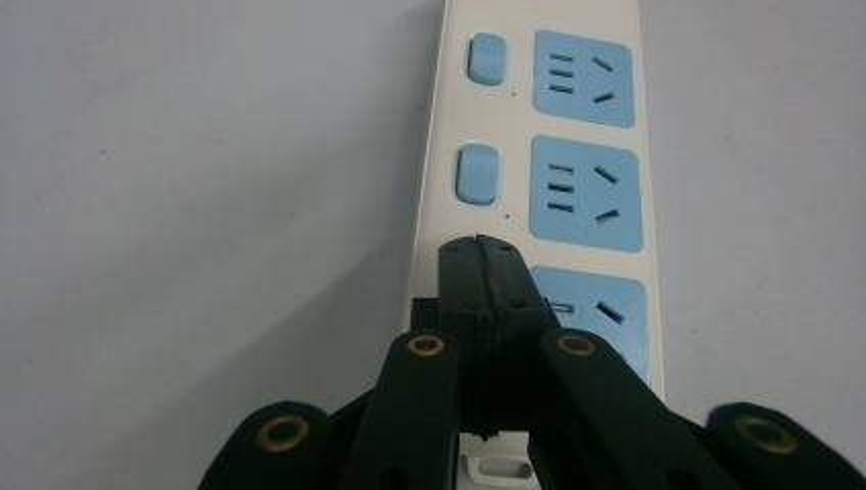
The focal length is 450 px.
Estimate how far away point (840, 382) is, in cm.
15.8
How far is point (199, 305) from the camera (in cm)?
13.9
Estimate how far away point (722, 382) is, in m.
0.153
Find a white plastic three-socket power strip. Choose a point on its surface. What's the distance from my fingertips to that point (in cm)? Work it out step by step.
Where the fingertips would meet: at (470, 274), depth ≈ 11.4 cm
White plastic three-socket power strip: at (542, 154), depth ≈ 13.8 cm
Forward = object depth - fingertip depth = 13.8 - 11.4 = 2.4 cm
Right of the fingertips ≈ 2.4 cm
Down from the fingertips ≈ -3.6 cm
Straight-line distance = √(forward² + right² + down²) = √(2.4² + 2.4² + (-3.6)²) = 4.9 cm
